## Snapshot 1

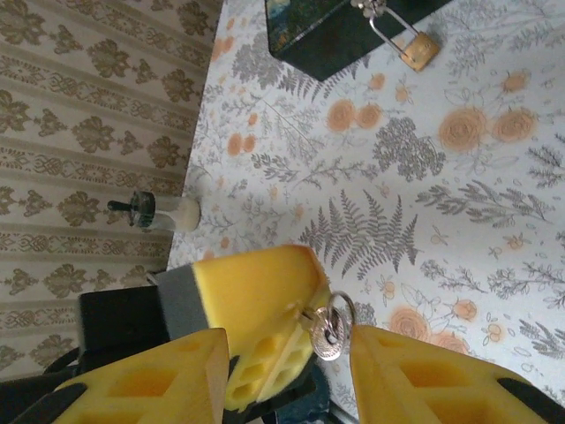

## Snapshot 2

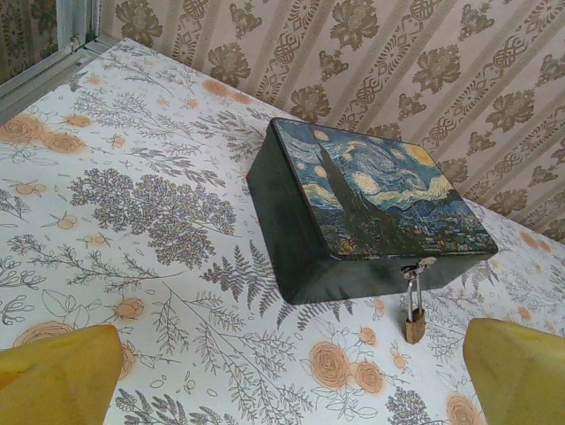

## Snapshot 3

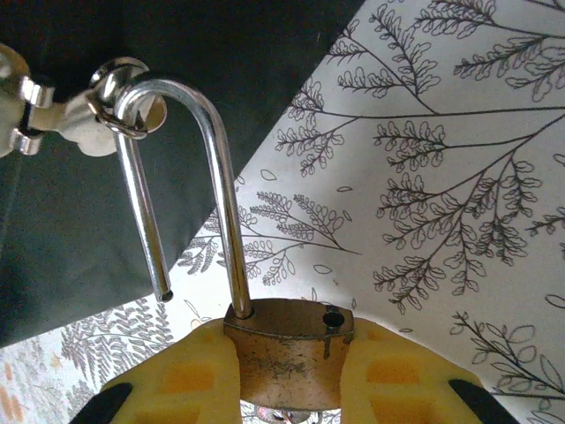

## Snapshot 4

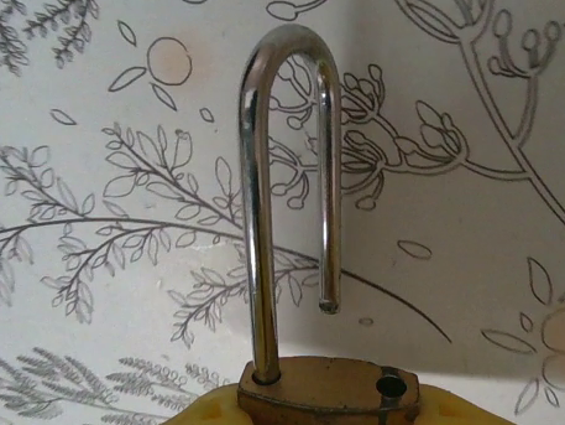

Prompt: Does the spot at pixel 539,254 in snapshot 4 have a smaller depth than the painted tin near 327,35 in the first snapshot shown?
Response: Yep.

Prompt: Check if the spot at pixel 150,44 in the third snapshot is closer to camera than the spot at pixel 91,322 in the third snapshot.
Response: Yep.

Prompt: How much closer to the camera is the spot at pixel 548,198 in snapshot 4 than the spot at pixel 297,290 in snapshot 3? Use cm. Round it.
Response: 4 cm.

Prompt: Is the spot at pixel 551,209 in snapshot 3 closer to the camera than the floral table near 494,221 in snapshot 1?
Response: Yep.

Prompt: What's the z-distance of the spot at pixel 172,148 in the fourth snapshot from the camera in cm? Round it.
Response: Roughly 10 cm.

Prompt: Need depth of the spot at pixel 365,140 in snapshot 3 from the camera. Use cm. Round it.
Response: Roughly 10 cm.

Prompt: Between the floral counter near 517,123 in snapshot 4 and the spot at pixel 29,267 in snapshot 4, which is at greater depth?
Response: The spot at pixel 29,267 in snapshot 4.

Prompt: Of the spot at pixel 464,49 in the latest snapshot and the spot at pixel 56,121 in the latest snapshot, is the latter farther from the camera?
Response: Yep.

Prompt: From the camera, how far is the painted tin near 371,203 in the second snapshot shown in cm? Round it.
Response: Roughly 34 cm.

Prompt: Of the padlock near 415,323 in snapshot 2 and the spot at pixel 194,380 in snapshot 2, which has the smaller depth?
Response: The spot at pixel 194,380 in snapshot 2.

